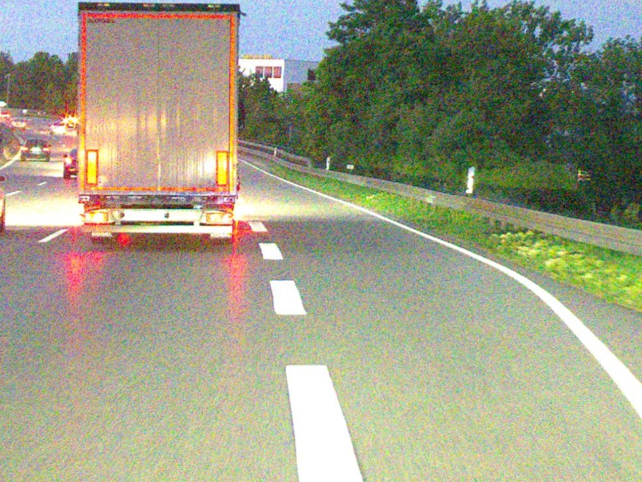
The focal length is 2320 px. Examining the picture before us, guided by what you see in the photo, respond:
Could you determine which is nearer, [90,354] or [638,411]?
[638,411]

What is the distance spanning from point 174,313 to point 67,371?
5973 millimetres

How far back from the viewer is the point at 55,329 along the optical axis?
20.1m

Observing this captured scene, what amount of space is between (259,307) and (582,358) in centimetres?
619

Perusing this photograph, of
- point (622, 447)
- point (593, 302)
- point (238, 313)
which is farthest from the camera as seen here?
point (593, 302)

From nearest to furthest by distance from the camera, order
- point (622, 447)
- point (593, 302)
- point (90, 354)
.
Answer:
point (622, 447), point (90, 354), point (593, 302)

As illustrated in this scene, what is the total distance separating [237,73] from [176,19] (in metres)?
1.24

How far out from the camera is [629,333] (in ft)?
66.1

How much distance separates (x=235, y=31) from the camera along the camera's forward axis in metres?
35.6

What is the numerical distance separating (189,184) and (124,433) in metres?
22.8

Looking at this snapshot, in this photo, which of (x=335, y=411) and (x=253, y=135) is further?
(x=253, y=135)

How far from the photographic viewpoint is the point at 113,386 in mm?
15172

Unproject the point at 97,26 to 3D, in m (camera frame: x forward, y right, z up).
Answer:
(35.14, -3.39, 3.23)

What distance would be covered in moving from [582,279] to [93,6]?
9.80 meters

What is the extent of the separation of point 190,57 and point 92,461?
2429 centimetres

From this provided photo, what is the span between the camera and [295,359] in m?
17.2

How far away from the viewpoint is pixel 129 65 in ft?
117

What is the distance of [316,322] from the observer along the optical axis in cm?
2124

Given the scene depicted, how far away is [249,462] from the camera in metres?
11.6

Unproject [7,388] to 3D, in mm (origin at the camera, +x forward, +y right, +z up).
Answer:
(15132, -2043, -950)

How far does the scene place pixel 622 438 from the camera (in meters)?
12.8

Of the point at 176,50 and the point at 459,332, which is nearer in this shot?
the point at 459,332

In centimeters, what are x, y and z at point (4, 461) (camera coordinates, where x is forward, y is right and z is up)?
(1163, -158, -109)
